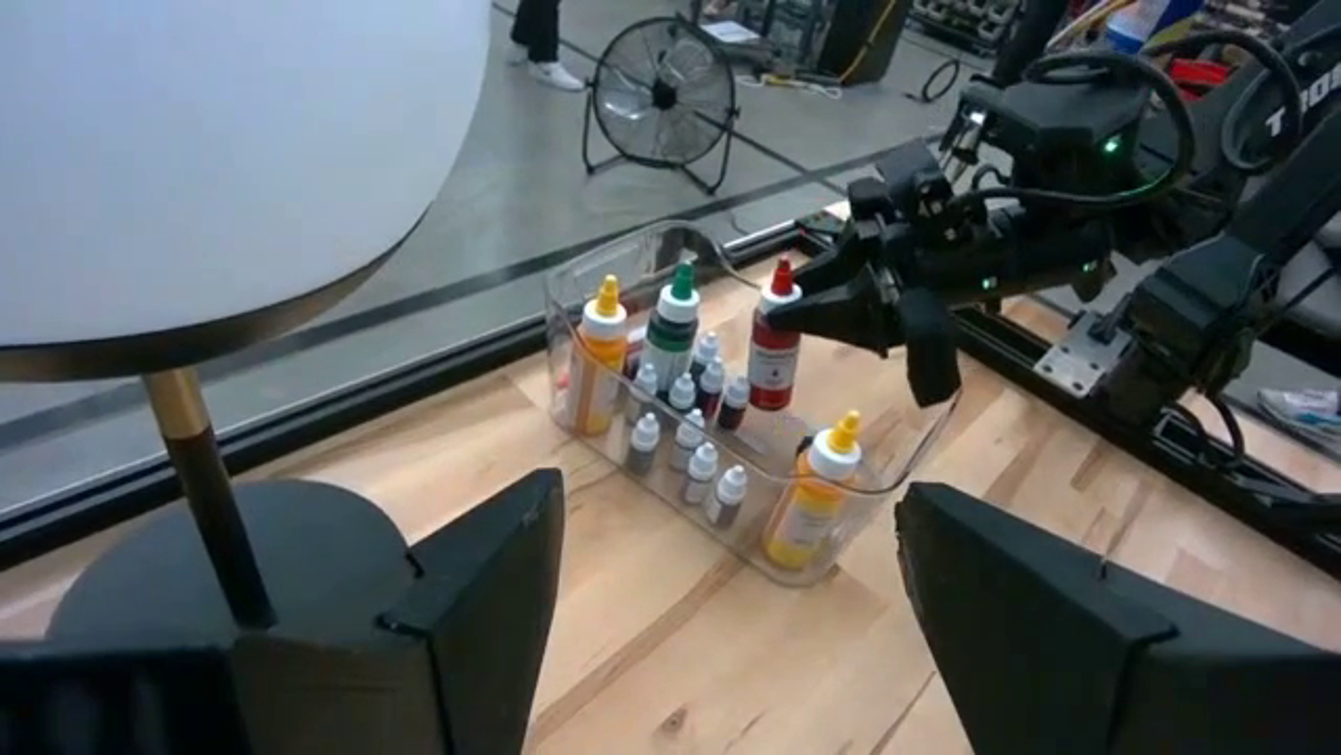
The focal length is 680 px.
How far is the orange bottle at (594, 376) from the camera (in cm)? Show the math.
Real span ≈ 11.0 cm
Edges: (586, 432), (611, 275)
Span in the image = sqrt((611 - 586)^2 + (432 - 275)^2) = 159 px
Depth = focal length * real span / span in the image = 680 * 11.0 / 159 = 47.0 cm
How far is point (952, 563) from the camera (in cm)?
8.8
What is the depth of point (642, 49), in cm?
269.7
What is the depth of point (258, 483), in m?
0.374
